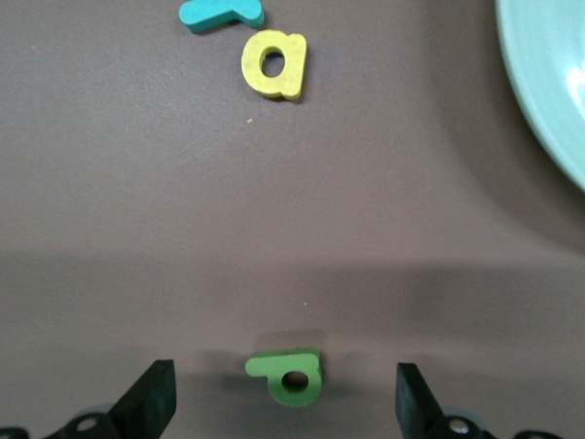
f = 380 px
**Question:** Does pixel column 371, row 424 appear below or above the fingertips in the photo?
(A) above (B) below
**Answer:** (B)

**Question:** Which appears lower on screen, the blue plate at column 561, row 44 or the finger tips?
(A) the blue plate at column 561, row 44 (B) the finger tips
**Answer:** (B)

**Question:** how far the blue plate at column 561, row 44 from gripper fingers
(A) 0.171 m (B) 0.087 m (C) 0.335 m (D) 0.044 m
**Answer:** (A)

